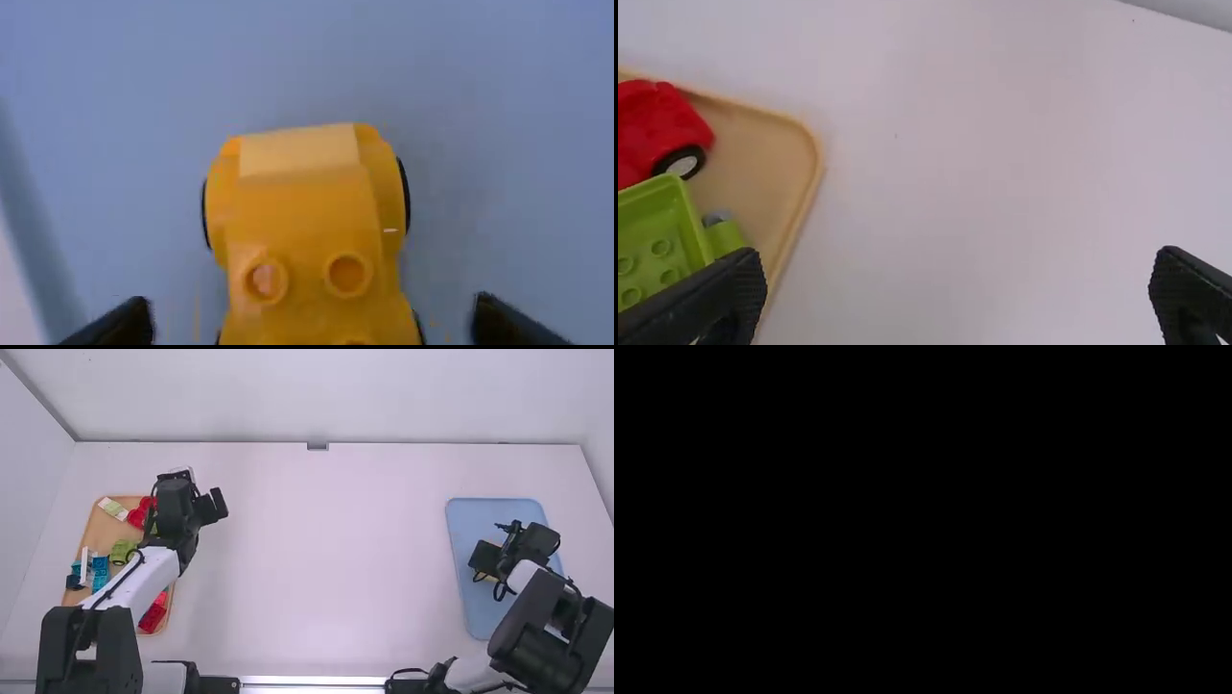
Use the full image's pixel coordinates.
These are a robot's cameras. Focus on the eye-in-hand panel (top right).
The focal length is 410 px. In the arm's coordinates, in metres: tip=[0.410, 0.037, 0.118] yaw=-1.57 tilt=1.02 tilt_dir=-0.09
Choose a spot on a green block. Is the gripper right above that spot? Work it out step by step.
Green block: pixel (655, 248)
Going straight down, the gripper lands at: (922, 328)
Gap right in the image ≈ -0.136 m
Gap up in the image ≈ 0.031 m
Image right, in the arm's axes = (cos(yaw), sin(yaw)) = (cos(-1.57), sin(-1.57)) = (0.001, -1.000)
Image up, in the arm's axes = (-sin(yaw), cos(yaw)) = (1.000, 0.001)
Move = gap right * image right + gap up * image up = -0.136 * (0.001, -1.000) + 0.031 * (1.000, 0.001) = (0.031, 0.136) m
Goal = tip + move = (0.410, 0.037) + (0.031, 0.136) = (0.441, 0.173) m
Distance to move = sqrt(0.031^2 + 0.136^2) = 0.139 m
Lined up (within 0.02 m)? 0.139 >= 0.02, so no
